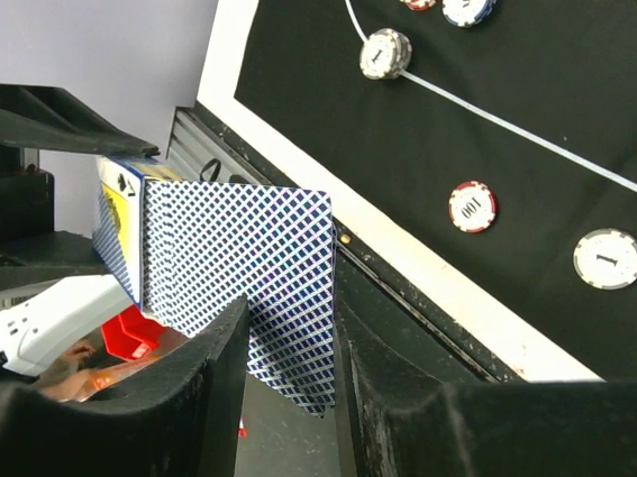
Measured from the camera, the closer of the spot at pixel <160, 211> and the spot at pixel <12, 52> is the spot at pixel <160, 211>.
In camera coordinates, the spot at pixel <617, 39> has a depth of 29.2 cm.
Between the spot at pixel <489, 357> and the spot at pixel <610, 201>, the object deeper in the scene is the spot at pixel <489, 357>.
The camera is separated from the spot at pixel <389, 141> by 42.6 cm.
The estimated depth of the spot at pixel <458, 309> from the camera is 39.0 cm.
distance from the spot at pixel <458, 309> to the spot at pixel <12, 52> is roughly 59.4 cm
